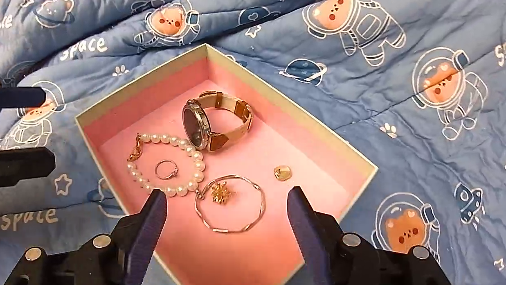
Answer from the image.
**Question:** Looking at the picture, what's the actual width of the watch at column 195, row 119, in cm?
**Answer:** 6.3 cm

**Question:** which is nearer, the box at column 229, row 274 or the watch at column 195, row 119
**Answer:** the box

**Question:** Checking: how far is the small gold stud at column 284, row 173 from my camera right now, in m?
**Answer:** 0.208 m

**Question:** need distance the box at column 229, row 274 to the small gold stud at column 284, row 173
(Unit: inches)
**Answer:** 3.8 in

